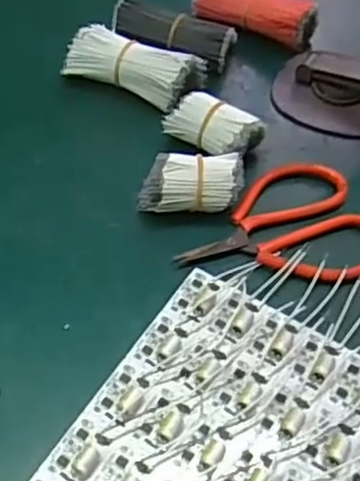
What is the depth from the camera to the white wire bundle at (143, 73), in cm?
44.9
